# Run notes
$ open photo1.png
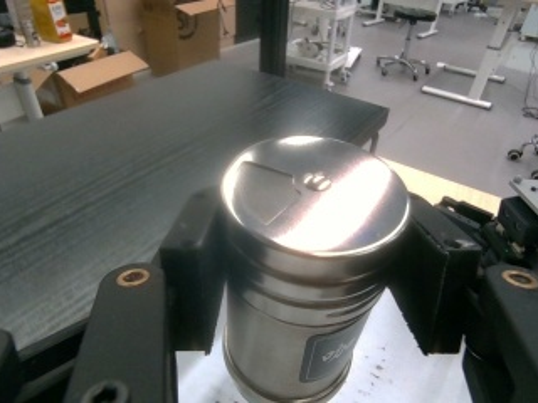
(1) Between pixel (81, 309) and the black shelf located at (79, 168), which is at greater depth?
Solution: black shelf located at (79, 168)
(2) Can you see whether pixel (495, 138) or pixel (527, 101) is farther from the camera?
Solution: pixel (527, 101)
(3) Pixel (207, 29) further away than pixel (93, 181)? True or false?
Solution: True.
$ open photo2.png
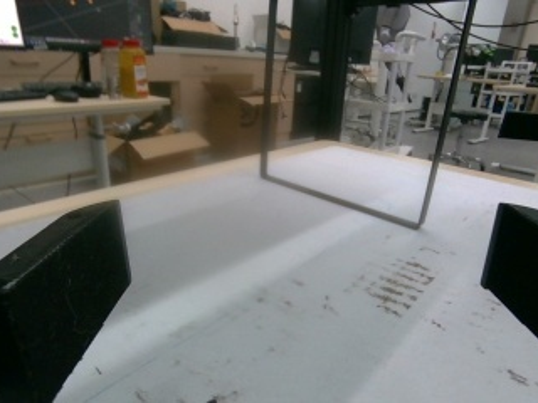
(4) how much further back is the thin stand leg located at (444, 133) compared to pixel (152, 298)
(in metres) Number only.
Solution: 0.08
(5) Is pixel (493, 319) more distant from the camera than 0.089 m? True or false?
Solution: True.
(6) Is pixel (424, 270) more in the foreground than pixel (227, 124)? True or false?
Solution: True.
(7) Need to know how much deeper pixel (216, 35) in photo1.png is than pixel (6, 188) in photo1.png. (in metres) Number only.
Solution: 2.60
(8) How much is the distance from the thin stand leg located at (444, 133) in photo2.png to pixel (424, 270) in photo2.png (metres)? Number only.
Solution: 0.12
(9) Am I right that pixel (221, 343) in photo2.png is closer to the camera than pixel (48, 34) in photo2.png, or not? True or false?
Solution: True.
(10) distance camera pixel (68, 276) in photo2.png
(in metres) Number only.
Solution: 0.07
